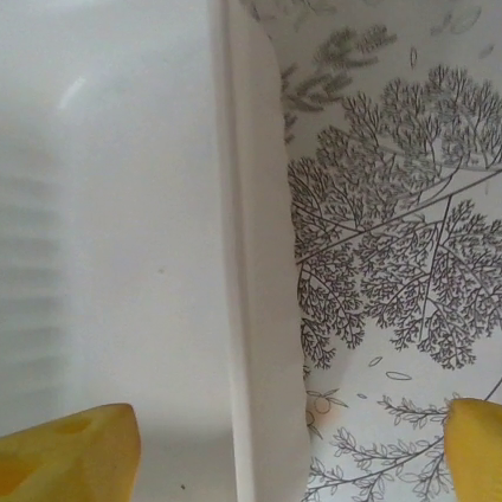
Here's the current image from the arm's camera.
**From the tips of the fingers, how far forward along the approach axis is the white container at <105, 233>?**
145 mm or so.

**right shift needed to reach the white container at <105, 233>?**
No

